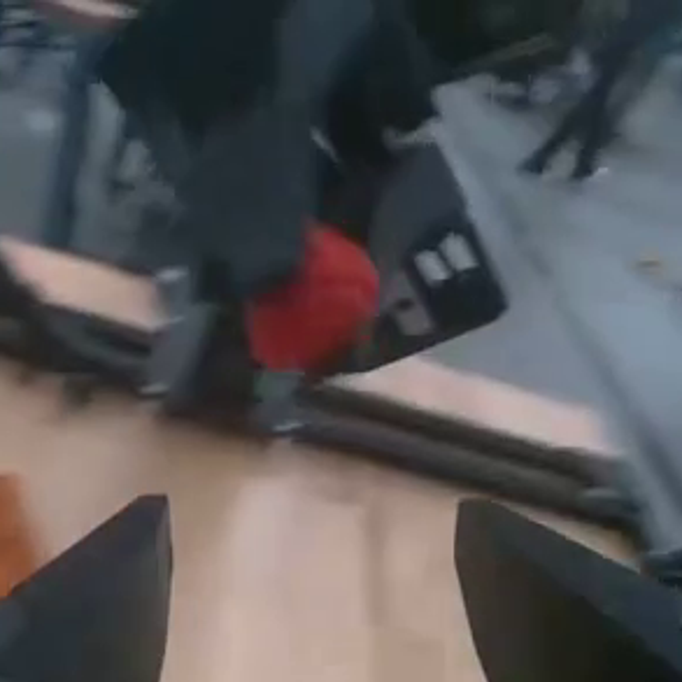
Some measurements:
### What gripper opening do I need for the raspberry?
Approx. 0.7 in.

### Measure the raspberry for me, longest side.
Approx. 1.2 in.

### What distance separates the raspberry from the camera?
Approx. 5.8 in.

